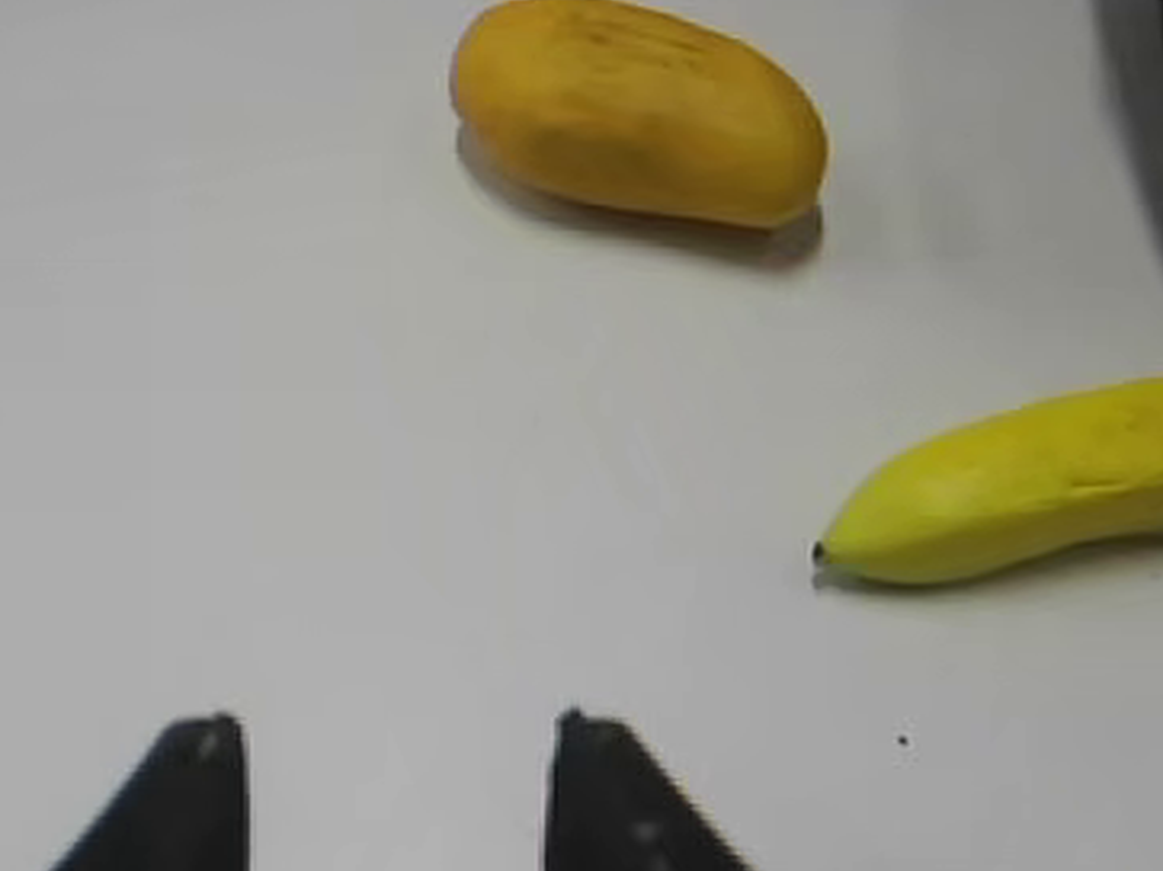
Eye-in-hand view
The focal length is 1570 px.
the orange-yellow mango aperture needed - 56 mm
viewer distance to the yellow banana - 351 mm
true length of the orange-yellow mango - 103 mm
